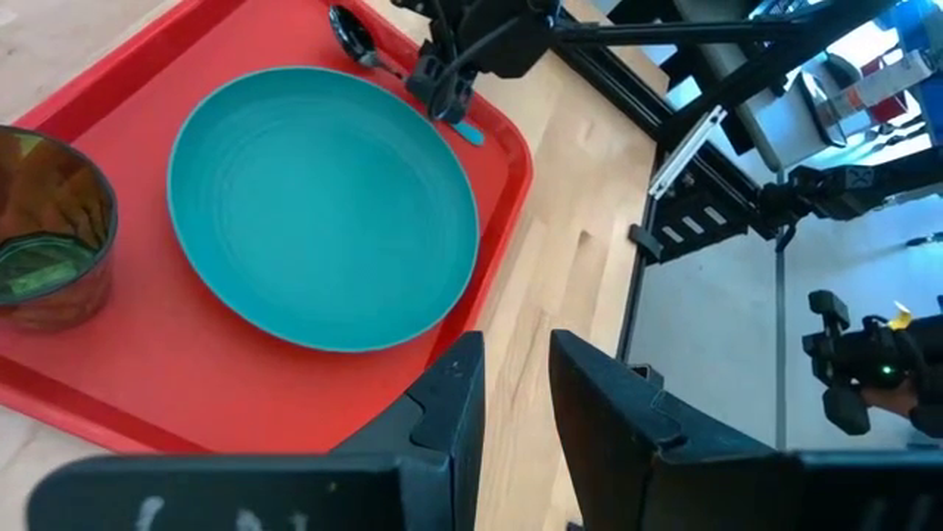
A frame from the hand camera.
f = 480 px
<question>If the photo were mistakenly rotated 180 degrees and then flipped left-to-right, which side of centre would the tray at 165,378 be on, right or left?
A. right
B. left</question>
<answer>B</answer>
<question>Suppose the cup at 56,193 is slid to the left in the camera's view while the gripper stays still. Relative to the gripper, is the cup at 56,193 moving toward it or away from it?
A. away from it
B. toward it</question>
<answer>A</answer>
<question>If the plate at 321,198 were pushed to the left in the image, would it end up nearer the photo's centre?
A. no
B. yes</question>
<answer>A</answer>
